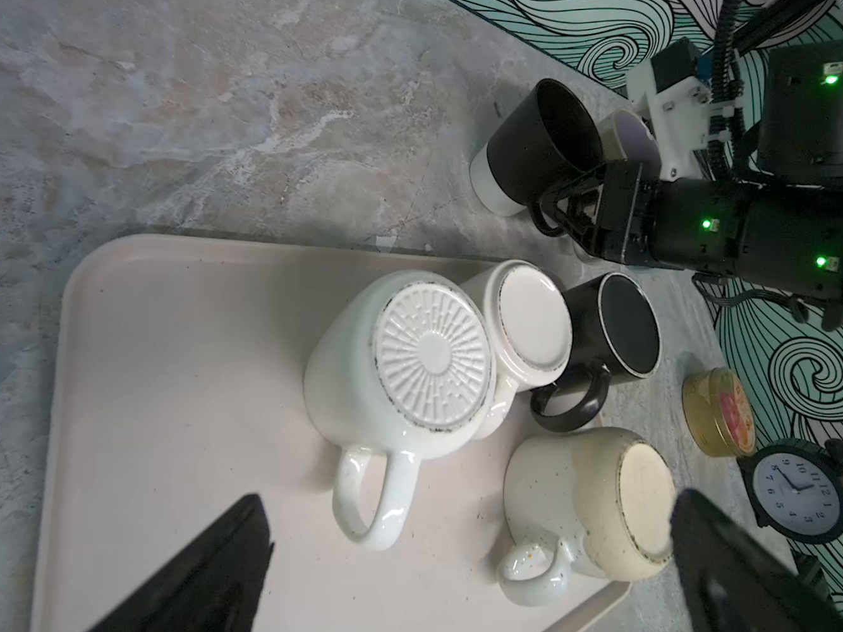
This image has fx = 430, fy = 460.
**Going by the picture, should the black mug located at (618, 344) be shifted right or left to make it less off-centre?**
left

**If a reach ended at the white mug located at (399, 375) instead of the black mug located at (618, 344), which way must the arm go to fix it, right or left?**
right

